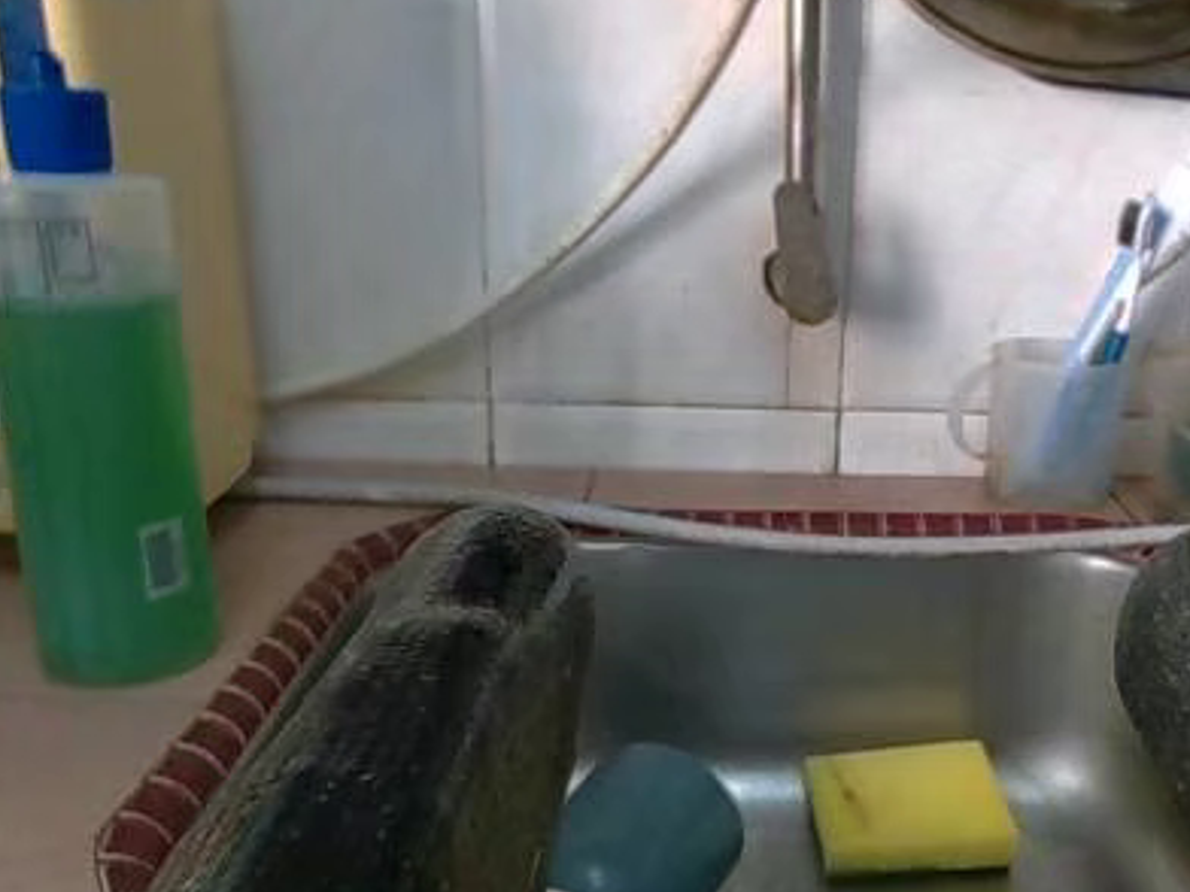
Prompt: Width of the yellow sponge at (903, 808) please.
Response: 6.3cm.

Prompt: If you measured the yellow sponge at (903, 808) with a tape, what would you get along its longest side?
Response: 9.3cm.

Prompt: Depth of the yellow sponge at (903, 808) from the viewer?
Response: 59.7cm.

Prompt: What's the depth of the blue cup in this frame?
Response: 50.8cm.

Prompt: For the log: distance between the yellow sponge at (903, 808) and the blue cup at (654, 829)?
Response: 14.5cm.

